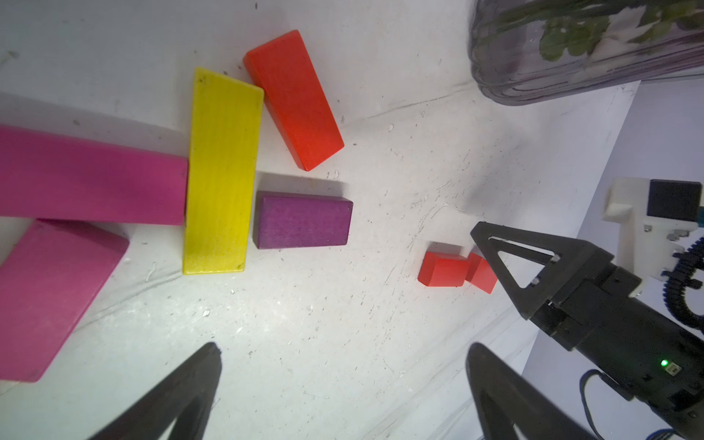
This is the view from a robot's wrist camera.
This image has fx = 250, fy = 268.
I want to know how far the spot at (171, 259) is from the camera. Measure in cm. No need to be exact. Depth: 13 cm.
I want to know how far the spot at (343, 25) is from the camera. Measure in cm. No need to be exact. Depth: 14 cm.
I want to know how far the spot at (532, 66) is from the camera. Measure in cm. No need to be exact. Depth: 18 cm.
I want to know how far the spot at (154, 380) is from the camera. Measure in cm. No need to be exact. Depth: 14 cm.
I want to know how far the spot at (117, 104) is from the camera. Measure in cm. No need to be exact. Depth: 10 cm.
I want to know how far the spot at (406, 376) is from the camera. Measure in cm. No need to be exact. Depth: 28 cm.
